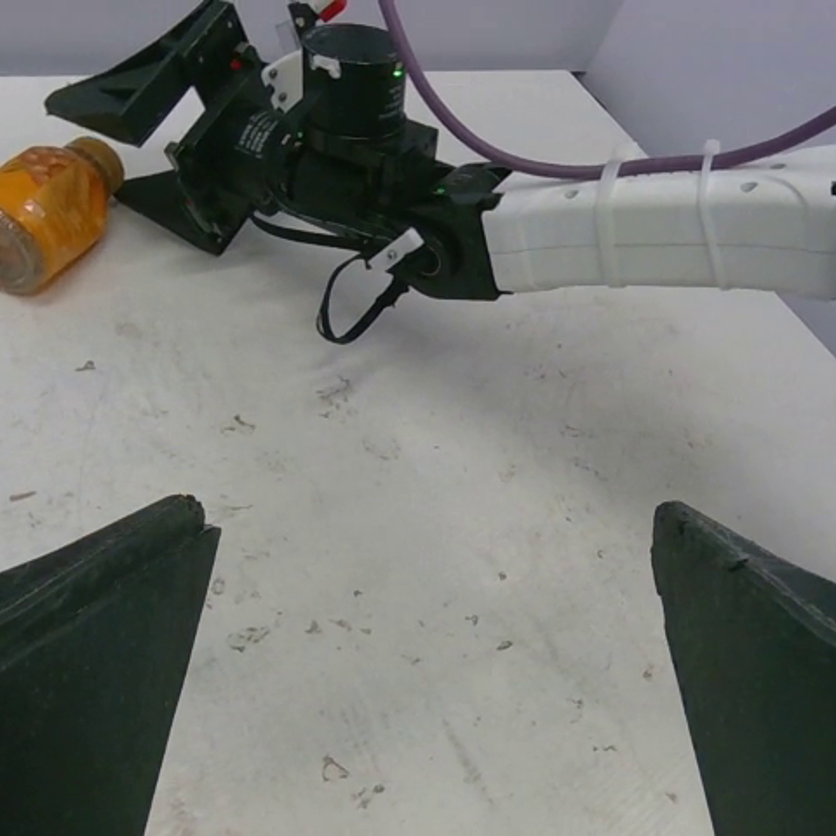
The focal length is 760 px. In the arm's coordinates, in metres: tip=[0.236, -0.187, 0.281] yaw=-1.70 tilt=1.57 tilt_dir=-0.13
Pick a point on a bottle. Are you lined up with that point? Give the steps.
Bottle: at (28, 218)
Spot straight below the gripper: (229, 805)
Error right in the image ≈ -0.175 m
Error up in the image ≈ 0.275 m
Image right, in the arm's axes = (cos(yaw), sin(yaw)) = (cos(-1.70), sin(-1.70)) = (-0.129, -0.992)
Image up, in the arm's axes = (-sin(yaw), cos(yaw)) = (0.992, -0.129)
Move = error right × image right + error up × image up = -0.175 × (-0.129, -0.992) + 0.275 × (0.992, -0.129) = (0.295, 0.138) m
New position = tip + move = (0.236, -0.187) + (0.295, 0.138) = (0.531, -0.049) m
Length of the move = √(0.295² + 0.138²) = 0.326 m
Lined up (within 0.02 m)? 0.326 ≥ 0.02, so no
